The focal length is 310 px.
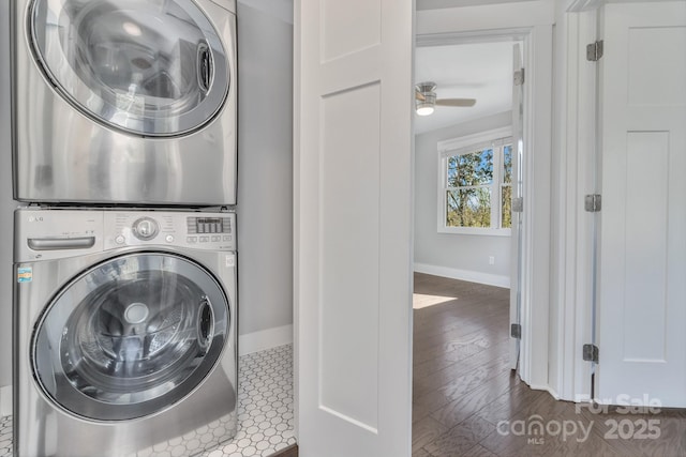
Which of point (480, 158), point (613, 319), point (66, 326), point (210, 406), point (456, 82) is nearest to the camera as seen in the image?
point (66, 326)

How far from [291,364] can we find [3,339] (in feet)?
4.45

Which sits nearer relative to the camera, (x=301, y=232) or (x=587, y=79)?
(x=301, y=232)

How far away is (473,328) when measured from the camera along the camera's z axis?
2.72 m

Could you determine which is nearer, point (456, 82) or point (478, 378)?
point (478, 378)

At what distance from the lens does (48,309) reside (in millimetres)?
935

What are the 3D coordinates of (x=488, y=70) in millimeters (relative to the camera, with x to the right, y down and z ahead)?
(1489, -1627, 3145)

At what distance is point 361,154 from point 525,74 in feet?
4.53

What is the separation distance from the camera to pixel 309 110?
4.01 ft

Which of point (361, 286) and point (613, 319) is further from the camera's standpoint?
point (613, 319)

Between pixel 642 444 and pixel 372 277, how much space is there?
1442 millimetres

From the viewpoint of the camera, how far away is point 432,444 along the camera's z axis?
132cm

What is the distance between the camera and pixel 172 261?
1.11 meters

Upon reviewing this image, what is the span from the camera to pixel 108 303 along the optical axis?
104 centimetres

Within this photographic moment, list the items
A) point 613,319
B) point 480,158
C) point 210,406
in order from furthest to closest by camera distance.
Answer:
point 480,158 → point 613,319 → point 210,406

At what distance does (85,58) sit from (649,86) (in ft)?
8.02

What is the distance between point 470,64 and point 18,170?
340cm

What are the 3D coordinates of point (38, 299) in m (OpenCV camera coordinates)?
(-0.92, 0.21, 0.92)

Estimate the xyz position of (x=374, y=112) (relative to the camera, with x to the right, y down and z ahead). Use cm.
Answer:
(11, -40, 105)

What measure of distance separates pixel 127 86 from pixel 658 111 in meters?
2.38

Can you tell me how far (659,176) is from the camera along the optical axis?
1.52 meters

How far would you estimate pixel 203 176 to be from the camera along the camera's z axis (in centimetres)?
123

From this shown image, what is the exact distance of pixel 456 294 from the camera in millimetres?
3943
